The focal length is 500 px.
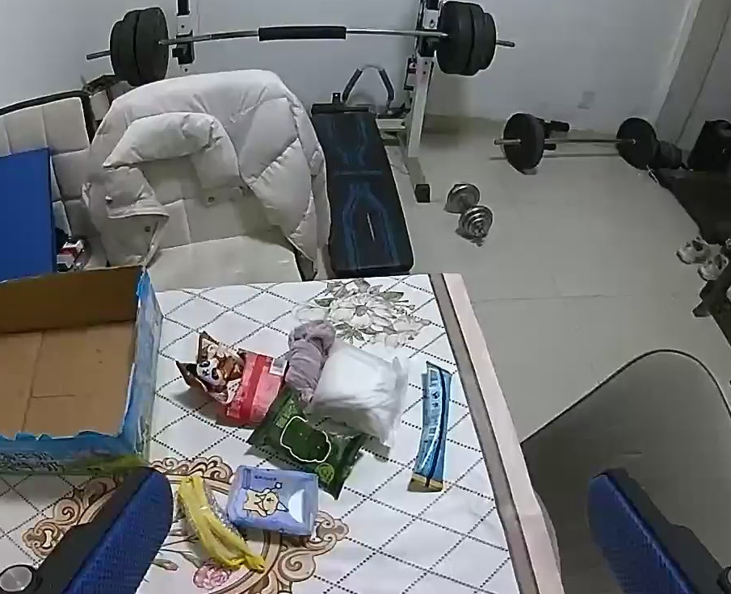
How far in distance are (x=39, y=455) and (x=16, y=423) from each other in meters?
0.136

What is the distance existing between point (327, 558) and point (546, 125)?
2.521m

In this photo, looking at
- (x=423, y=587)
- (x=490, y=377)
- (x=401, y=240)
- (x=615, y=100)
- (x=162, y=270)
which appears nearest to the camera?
(x=423, y=587)

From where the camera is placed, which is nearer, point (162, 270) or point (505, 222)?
point (162, 270)

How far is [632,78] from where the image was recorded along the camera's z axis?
7.756 feet

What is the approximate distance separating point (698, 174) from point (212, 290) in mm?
3036

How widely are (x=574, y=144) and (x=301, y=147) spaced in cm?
211.8

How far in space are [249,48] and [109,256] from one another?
1209 mm

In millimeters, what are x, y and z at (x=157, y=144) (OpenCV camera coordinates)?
(-428, -318, 934)

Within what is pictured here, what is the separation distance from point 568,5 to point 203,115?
1.979 metres

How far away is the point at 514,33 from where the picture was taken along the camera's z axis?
2.092 meters

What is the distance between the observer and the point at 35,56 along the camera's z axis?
123.5 centimetres

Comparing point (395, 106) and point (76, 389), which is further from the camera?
point (395, 106)

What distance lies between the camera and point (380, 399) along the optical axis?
22.92 inches

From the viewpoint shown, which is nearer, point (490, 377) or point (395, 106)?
point (490, 377)

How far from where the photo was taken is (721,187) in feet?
8.221

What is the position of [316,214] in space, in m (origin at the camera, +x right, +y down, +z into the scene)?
(-0.113, -0.189, 1.130)

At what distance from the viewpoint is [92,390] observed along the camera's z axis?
0.594 meters

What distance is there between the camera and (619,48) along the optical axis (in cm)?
220.4

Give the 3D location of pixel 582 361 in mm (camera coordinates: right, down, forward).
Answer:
(743, 213, 1587)

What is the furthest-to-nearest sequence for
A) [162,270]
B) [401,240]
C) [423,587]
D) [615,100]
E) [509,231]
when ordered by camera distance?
[615,100]
[509,231]
[401,240]
[162,270]
[423,587]

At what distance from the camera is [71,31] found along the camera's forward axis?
58.18 inches

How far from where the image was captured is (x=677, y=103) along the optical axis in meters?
2.460
